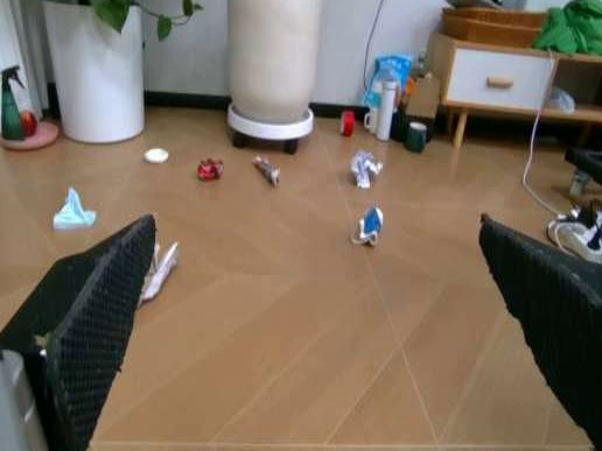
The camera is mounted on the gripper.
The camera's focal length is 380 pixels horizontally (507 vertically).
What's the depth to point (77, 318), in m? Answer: 0.064 m from the camera.
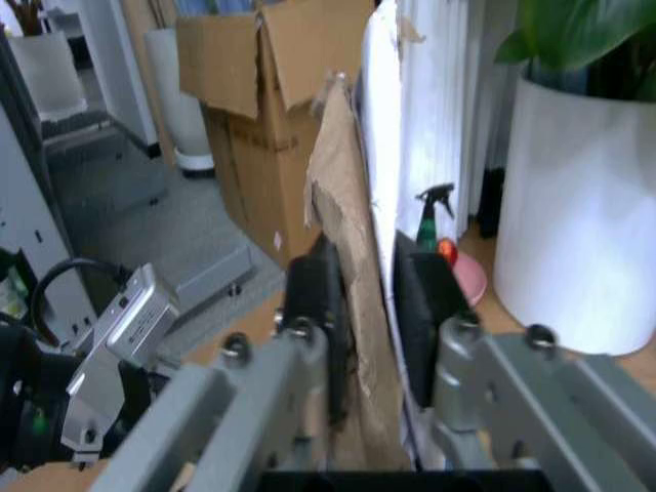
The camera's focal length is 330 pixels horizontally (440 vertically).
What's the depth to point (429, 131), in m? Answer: 0.847 m from the camera.
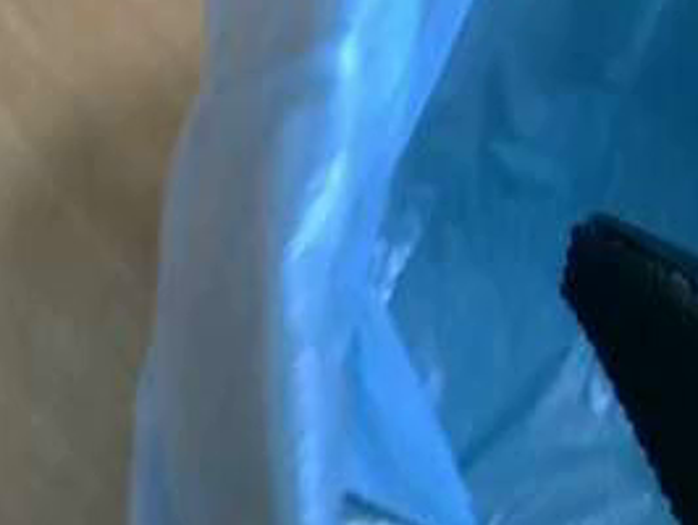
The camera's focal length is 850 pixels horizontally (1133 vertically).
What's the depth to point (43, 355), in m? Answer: 0.302 m from the camera.
